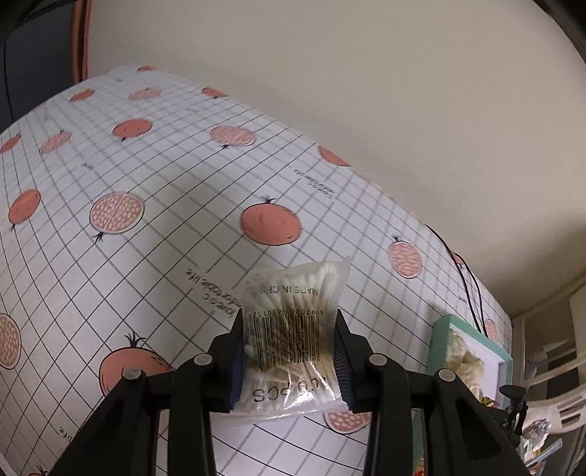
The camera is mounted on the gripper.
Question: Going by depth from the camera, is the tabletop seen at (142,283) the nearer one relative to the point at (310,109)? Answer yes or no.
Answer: Yes.

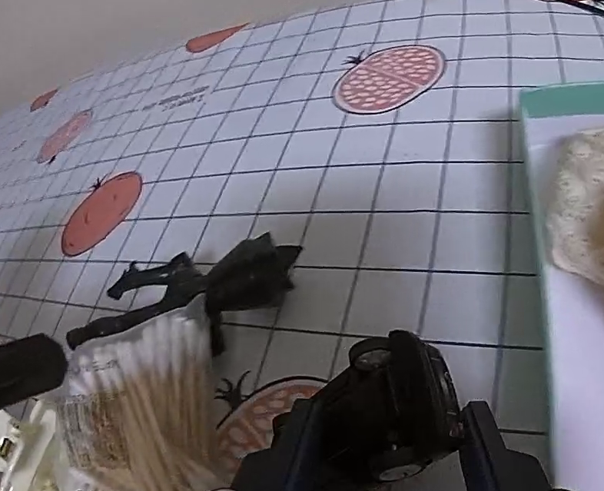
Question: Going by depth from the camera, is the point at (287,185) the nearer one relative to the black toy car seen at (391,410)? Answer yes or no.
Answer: No.

